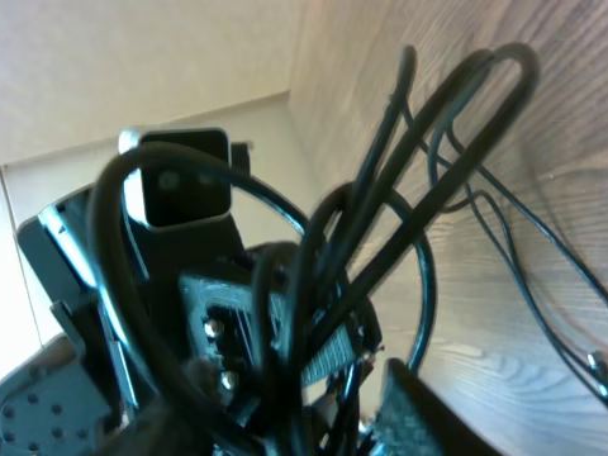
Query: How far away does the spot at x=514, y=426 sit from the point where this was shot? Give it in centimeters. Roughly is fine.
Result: 46 centimeters
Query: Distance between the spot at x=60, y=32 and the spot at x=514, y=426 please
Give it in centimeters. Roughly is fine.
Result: 72 centimeters
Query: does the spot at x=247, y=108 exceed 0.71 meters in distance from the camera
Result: yes
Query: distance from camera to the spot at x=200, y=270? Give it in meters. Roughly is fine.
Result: 0.17 meters
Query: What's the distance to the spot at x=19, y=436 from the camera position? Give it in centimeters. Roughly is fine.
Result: 22 centimeters
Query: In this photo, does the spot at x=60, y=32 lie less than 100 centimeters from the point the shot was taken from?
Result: yes
